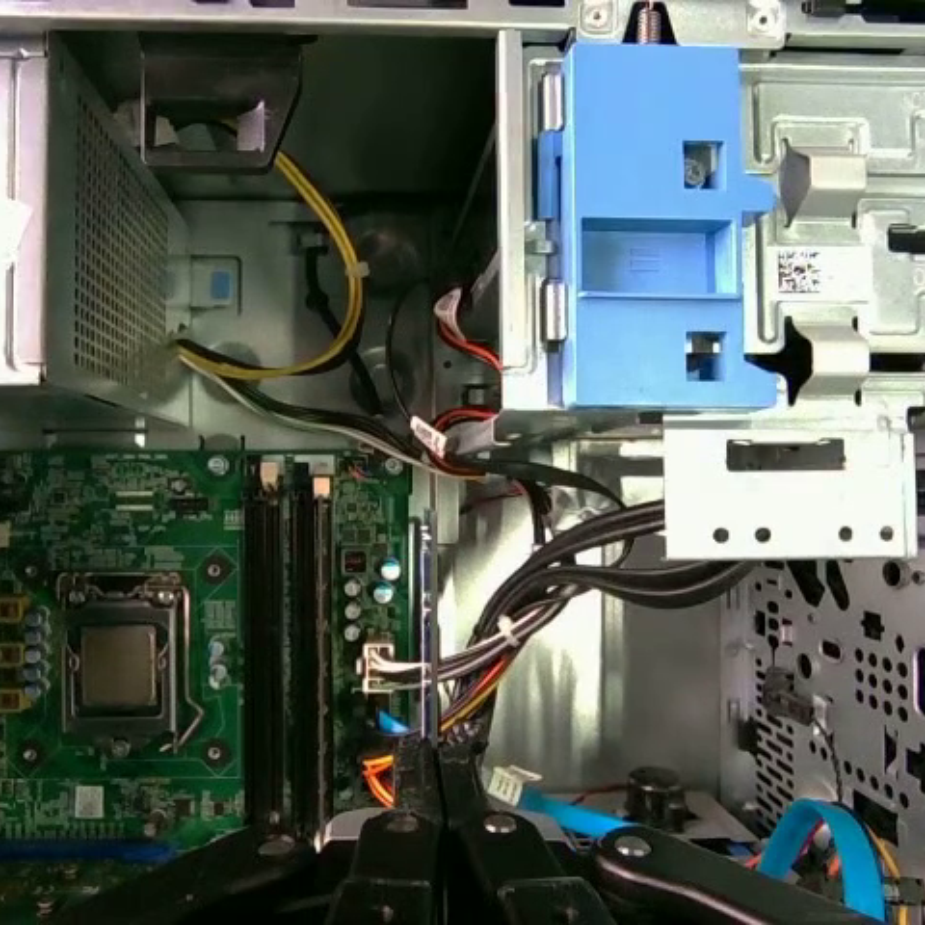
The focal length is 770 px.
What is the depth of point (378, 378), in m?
0.330
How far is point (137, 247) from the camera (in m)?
0.250
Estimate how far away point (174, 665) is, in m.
0.309
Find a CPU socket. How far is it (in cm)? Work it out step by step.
Location: (128, 617)
Opposite edges: (123, 575), (123, 737)
Apparent span = 737 - 575 = 162 px
Physical span ~ 6.5 cm
Distance from the camera = focal length * physical span / apparent span = 770 * 6.5 / 162 = 30.9 cm
